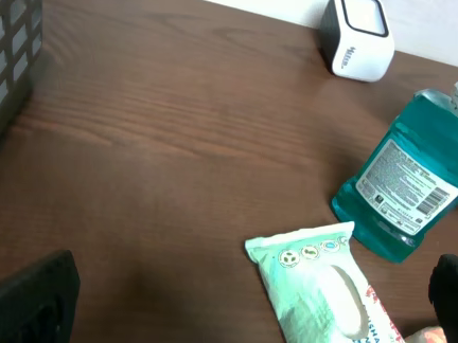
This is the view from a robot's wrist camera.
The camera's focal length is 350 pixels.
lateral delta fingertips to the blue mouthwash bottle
4.6 inches to the right
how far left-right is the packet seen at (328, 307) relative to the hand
1.5 inches to the right
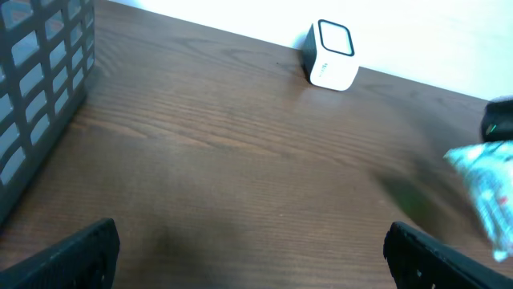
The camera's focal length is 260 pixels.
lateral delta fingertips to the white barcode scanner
5.0 inches to the right
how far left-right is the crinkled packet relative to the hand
8.0 inches to the right
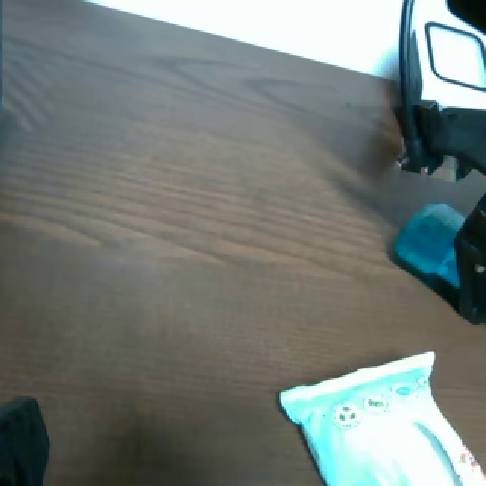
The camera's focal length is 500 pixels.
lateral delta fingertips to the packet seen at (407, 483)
1.6 inches to the right
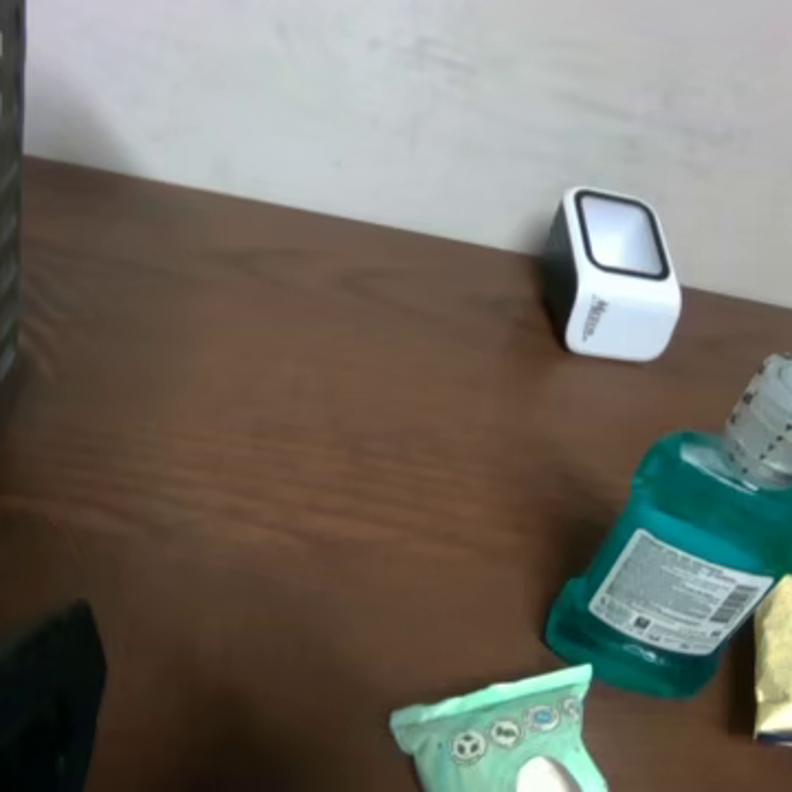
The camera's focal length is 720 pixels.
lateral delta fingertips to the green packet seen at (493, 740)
0.1 inches to the right
